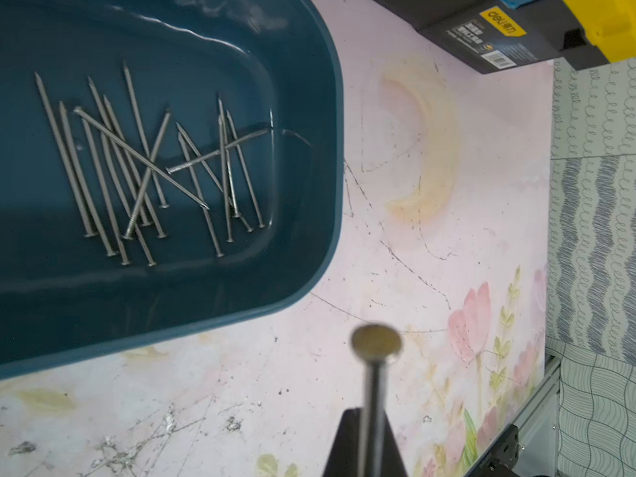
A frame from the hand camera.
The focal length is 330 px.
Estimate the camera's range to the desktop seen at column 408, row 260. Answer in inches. 13.2in, roughly.
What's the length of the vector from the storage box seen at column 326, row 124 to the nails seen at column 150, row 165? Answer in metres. I'd say 0.103m.
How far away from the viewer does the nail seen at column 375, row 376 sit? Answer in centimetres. Approximately 6.4cm.
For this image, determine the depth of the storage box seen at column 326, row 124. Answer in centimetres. Somewhere near 20.7cm.
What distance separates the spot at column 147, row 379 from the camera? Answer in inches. It's about 8.5in away.
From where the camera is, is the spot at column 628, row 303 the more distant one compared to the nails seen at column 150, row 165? yes
